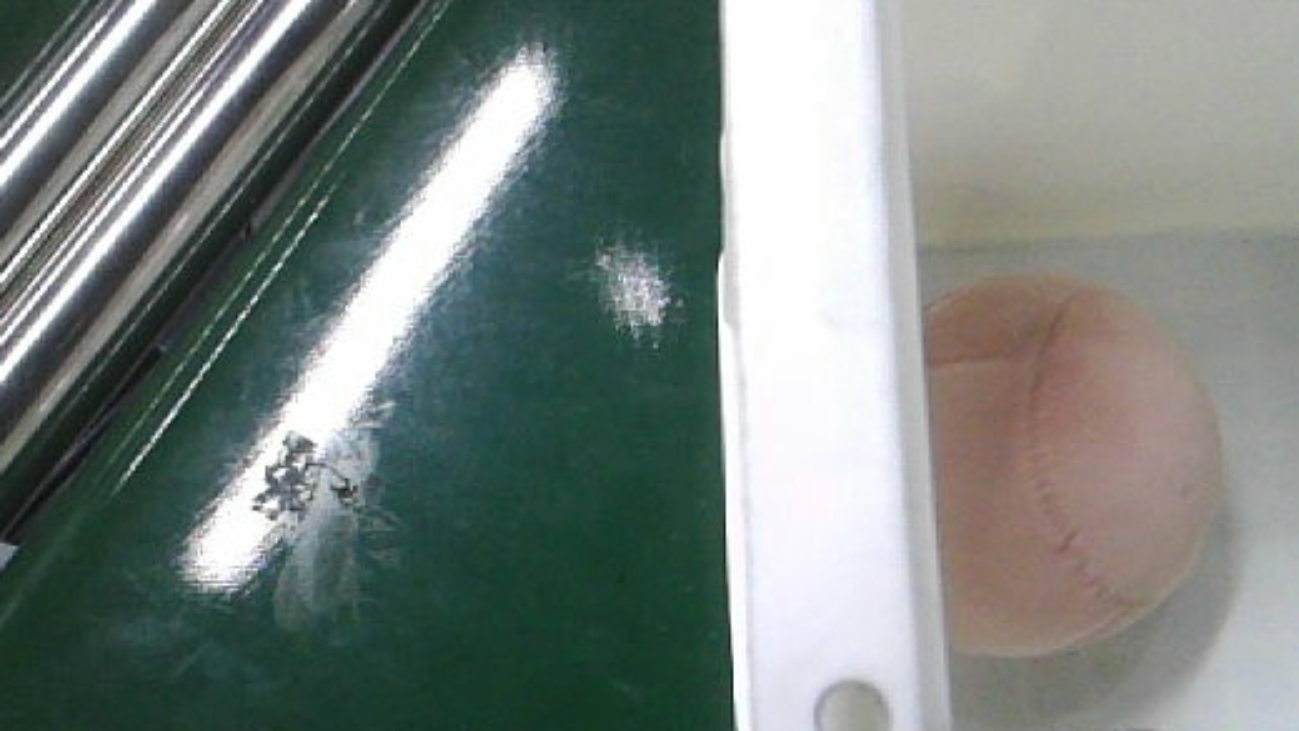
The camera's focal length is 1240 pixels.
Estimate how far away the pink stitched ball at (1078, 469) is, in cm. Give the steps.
Real span ≈ 8.3 cm
Endpoints: (1062, 278), (1094, 640)
Apparent span = √((1094 - 1062)² + (640 - 278)²) = 363 px
Distance = focal length × real span / apparent span = 1240 × 8.3 / 363 = 28.4 cm
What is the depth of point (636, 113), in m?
0.40
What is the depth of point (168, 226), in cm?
39.7
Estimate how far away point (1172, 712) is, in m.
0.32
